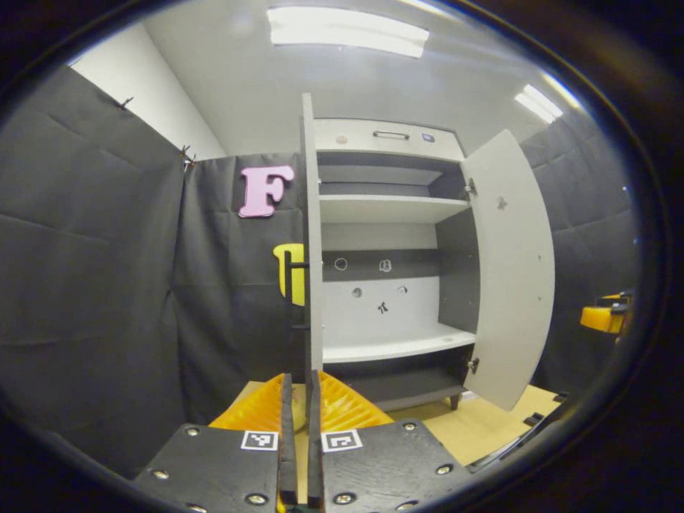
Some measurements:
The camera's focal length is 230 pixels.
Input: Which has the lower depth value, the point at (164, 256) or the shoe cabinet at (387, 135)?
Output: Should be the shoe cabinet at (387, 135).
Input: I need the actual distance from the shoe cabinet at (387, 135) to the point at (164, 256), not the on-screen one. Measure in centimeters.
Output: Somewhere around 112.5 centimeters.
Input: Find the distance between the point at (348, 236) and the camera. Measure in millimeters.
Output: 893 millimeters.
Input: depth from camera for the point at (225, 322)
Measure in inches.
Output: Close to 37.1 inches.
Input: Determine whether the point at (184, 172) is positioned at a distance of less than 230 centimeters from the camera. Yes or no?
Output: yes
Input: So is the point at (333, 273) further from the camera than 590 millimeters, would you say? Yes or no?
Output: yes
